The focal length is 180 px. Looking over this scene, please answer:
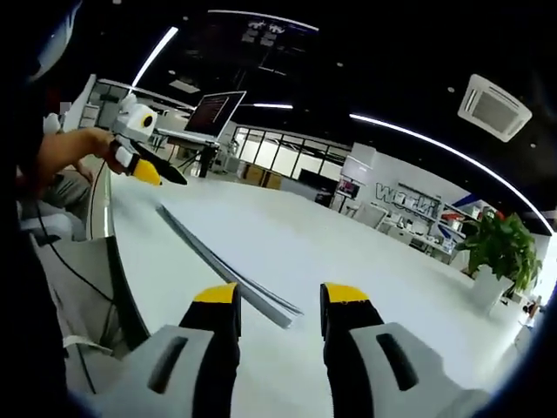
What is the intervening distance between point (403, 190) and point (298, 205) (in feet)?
15.72

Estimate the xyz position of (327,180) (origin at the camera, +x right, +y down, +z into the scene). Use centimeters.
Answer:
(150.4, -79.0, 550.3)

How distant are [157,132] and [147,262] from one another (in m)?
0.47

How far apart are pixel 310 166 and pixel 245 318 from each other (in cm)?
567.7

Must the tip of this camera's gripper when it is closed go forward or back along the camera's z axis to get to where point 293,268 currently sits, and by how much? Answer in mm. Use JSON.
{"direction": "forward", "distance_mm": 131}

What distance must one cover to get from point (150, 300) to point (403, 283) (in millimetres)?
459

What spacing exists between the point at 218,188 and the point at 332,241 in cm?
42.3

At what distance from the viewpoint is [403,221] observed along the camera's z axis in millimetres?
4175

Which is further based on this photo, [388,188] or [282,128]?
[282,128]

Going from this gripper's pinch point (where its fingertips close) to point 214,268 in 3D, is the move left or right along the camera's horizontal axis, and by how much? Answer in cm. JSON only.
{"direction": "left", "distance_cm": 8.8}

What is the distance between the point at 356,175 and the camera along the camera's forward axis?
301.4 cm

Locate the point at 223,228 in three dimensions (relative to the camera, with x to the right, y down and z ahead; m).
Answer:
(-0.089, 0.036, 0.281)

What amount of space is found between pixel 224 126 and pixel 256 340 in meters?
0.68

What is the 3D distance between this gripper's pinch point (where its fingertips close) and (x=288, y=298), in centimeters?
7.4

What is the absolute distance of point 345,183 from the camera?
10.142 feet

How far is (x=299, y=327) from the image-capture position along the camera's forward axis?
0.490ft

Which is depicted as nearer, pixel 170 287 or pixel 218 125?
pixel 170 287

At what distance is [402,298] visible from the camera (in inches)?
10.03

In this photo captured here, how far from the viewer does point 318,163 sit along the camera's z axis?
18.072 ft

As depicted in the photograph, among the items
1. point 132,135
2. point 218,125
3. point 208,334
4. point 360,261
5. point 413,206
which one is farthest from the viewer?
point 413,206

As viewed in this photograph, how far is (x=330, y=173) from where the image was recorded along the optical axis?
5.46 meters

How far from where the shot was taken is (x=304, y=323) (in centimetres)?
15.7

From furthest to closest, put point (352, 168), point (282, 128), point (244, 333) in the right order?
point (282, 128)
point (352, 168)
point (244, 333)

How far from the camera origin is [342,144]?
5.24m

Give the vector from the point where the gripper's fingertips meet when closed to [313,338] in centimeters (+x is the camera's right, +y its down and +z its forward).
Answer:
(2.2, 7.0, 1.1)

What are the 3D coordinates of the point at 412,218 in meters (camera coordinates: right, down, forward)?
(3.634, 0.325, 4.049)

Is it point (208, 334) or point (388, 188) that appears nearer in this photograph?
point (208, 334)
